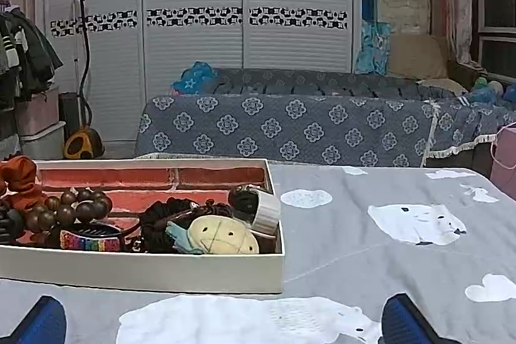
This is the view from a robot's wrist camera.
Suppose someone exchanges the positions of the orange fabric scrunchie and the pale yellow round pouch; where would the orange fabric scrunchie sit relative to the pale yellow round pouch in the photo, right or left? Right
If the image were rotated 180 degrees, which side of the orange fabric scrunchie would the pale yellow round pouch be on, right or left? Left
